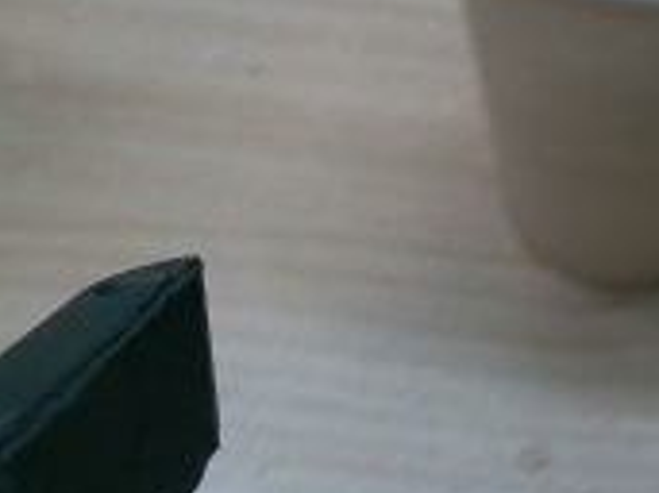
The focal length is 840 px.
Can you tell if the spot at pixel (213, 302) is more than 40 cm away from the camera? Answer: no
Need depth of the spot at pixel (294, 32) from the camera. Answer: 22.9 cm
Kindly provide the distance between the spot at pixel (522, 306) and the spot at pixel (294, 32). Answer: 10.4 cm
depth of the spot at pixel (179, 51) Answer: 23.1 cm
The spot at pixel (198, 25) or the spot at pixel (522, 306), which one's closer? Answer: the spot at pixel (522, 306)
